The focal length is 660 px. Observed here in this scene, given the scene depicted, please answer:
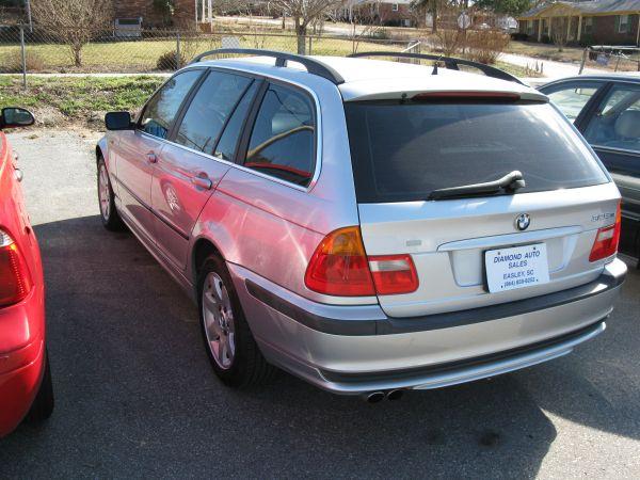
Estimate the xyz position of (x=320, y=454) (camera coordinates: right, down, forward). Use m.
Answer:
(0.00, 0.98, 3.01)

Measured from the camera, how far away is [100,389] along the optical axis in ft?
11.4

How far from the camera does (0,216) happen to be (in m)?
2.63

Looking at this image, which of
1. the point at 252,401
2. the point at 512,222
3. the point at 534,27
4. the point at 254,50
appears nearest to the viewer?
the point at 512,222

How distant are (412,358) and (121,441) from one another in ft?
4.58

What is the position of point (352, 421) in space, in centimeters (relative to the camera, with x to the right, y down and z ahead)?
(16, 91, 329)

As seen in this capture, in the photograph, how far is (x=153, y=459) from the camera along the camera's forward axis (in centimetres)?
292

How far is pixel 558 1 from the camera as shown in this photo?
203ft

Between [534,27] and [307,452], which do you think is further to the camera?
[534,27]

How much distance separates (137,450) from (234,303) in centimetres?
81

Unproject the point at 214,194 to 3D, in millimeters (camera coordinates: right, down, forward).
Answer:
(-556, -240, 3500)

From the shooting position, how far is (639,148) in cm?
511

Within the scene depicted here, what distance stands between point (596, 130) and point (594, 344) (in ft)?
6.82

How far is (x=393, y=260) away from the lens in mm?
2701

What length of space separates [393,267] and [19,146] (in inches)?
352

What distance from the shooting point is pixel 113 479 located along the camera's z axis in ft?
9.14

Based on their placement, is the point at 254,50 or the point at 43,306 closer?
the point at 43,306

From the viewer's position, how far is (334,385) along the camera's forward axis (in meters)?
2.76

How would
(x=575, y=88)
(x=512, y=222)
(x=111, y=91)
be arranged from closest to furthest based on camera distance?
1. (x=512, y=222)
2. (x=575, y=88)
3. (x=111, y=91)

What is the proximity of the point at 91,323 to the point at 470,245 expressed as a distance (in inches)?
103

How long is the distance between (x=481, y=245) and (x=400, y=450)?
1.03 meters

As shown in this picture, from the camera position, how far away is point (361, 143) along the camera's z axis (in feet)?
9.28

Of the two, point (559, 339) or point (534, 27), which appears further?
point (534, 27)
